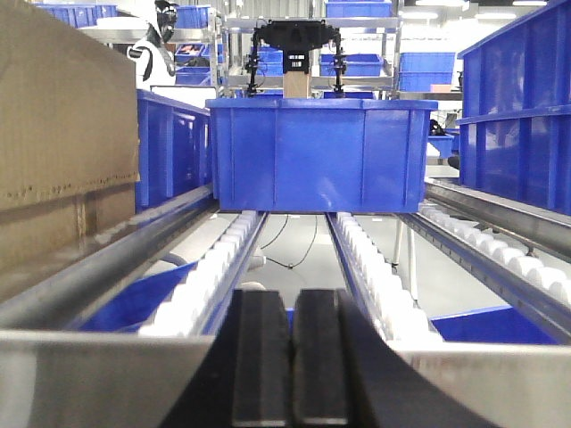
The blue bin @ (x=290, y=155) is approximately 17.3 cm in width.
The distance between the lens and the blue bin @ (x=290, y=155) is 66.3 cm.
